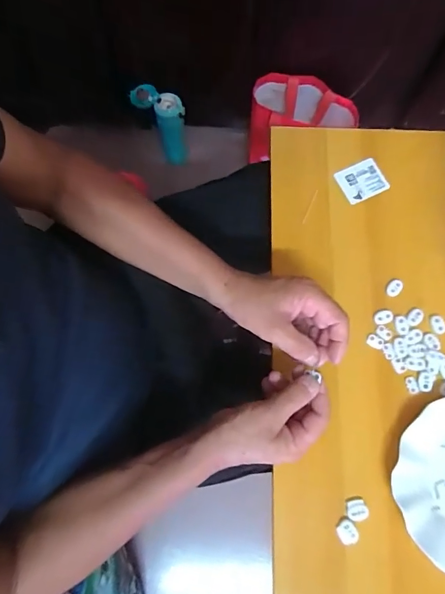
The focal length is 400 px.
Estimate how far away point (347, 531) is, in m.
0.414
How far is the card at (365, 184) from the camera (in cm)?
52.4
